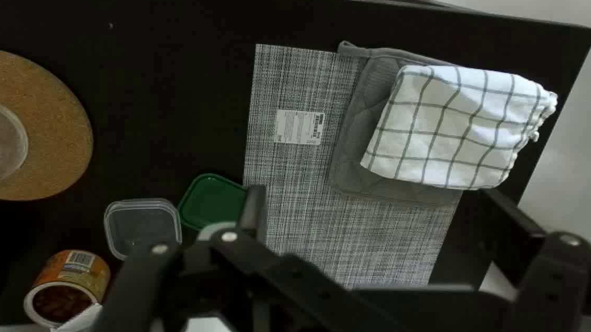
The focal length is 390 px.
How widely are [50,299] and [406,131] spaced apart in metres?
0.510

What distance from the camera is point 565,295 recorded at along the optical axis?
85 mm

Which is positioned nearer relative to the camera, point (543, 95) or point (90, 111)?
point (90, 111)

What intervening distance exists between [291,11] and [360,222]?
0.317 meters

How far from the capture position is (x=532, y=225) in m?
0.127

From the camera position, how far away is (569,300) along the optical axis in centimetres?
8.4

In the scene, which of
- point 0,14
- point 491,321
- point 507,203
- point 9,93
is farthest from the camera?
point 9,93

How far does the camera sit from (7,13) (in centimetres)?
37.9

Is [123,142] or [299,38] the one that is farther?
[123,142]

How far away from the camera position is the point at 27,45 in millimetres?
396

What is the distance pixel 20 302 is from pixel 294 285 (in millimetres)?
643

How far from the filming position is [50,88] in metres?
0.415

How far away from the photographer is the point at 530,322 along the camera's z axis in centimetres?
7.4

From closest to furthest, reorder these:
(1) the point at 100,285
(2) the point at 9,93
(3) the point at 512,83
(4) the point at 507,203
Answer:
(4) the point at 507,203
(2) the point at 9,93
(3) the point at 512,83
(1) the point at 100,285

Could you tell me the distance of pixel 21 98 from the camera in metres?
0.415

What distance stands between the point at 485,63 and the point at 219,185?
372 mm

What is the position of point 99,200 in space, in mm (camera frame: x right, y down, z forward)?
(-254, 45, 499)

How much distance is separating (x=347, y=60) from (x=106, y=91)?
277 millimetres

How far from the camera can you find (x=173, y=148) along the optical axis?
477mm

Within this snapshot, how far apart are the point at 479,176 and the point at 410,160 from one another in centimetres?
11.1

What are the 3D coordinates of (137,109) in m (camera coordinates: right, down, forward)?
(-0.184, -0.066, 0.446)

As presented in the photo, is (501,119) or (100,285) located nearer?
(501,119)

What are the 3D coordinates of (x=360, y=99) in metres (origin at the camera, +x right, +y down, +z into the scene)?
(0.080, -0.082, 0.475)
